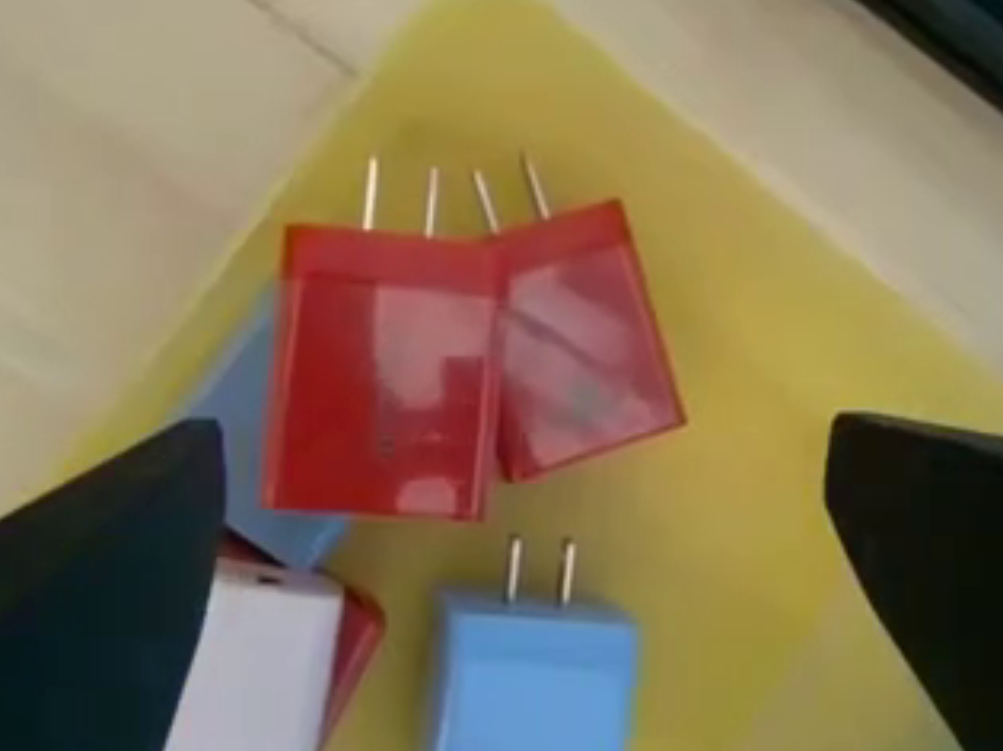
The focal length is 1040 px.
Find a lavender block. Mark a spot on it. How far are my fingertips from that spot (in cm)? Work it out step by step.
Where the fingertips would meet: at (540, 465), depth ≈ 10.9 cm
Lavender block: at (523, 708), depth ≈ 22.7 cm
Forward = object depth − fingertip depth = 22.7 − 10.9 = 11.8 cm
Right of the fingertips ≈ 0.8 cm
Down from the fingertips ≈ 7.4 cm
Straight-line distance = √(forward² + right² + down²) = √(11.8² + 0.8² + 7.4²) = 14.0 cm
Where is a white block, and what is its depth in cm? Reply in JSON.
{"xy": [237, 695], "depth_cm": 19.4}
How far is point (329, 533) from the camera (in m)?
0.225
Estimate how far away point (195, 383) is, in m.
0.246
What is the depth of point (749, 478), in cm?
26.9
